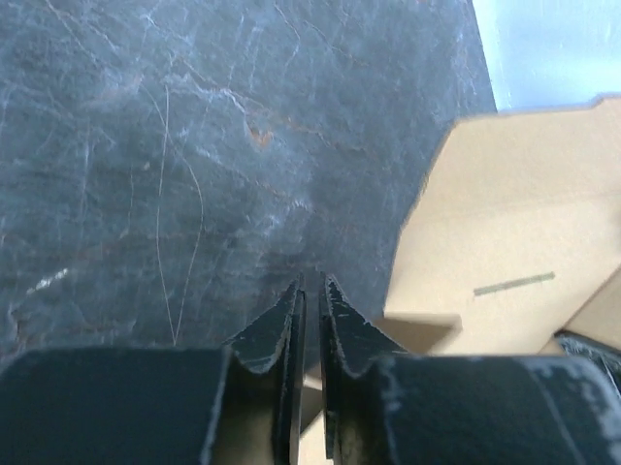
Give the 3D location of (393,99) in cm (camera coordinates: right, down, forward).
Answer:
(6.1, -10.7, 30.3)

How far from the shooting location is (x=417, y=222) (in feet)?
0.610

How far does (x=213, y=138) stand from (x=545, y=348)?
1.064 ft

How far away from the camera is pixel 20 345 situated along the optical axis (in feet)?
0.476

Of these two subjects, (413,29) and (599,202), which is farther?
(413,29)

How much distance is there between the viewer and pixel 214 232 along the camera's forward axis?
0.202 metres

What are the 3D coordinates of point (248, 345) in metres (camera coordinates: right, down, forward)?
(-0.014, 0.024, 0.080)

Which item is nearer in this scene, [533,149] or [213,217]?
[533,149]

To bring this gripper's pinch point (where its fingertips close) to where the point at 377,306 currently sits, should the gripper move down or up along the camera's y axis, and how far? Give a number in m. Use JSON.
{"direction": "down", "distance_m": 0.050}

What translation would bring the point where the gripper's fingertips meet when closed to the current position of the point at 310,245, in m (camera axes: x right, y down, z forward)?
(-0.002, -0.011, 0.117)

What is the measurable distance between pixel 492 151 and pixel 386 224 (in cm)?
17.4

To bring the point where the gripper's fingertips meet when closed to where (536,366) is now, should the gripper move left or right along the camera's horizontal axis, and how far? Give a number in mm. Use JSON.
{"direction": "right", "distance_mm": 22}

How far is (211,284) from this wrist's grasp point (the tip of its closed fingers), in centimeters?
8.1

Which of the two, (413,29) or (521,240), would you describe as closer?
(521,240)

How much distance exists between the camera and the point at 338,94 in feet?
0.824

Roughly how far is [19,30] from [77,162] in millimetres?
45

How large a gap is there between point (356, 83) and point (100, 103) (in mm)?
171

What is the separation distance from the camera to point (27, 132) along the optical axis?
0.132 metres

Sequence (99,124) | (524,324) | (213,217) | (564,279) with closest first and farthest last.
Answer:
(99,124)
(213,217)
(564,279)
(524,324)

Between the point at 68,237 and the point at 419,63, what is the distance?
29.3cm

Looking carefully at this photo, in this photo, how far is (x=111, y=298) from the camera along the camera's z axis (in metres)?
0.167

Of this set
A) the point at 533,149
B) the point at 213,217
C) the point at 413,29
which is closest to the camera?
the point at 533,149

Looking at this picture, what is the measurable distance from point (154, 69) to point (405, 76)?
0.213m

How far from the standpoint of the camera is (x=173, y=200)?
0.590ft

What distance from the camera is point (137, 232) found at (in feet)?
0.558

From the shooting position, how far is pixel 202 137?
184 millimetres

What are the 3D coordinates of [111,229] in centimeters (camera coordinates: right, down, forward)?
(-8.7, -0.2, 16.1)
